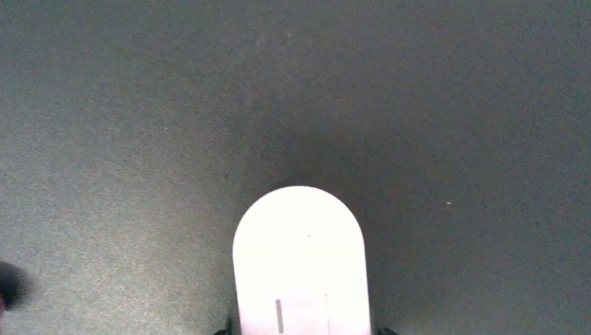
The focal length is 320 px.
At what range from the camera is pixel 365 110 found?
10.8cm

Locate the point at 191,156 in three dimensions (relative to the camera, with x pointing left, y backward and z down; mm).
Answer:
(35, -105, -4)

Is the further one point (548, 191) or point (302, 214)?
point (548, 191)

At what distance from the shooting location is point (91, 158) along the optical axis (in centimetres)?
10.3

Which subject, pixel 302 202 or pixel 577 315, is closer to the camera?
pixel 302 202

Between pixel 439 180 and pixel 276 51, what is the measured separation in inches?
2.84

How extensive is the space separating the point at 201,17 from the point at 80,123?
5.3cm

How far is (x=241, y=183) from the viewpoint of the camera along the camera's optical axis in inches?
4.20

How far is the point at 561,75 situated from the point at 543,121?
0.017 m

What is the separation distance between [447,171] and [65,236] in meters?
0.133

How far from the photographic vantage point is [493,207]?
112 millimetres

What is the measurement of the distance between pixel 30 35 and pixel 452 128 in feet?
0.473

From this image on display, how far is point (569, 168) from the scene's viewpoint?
113mm

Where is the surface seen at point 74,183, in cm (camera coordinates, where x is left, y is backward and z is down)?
(7.4, -10.3, 0.5)

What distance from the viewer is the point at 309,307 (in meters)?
0.089

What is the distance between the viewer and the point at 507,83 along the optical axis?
111 millimetres

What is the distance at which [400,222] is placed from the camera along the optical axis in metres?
0.110

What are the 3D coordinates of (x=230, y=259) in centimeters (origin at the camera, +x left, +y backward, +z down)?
(2.2, -10.7, 3.1)

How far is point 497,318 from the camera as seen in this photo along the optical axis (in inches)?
4.49
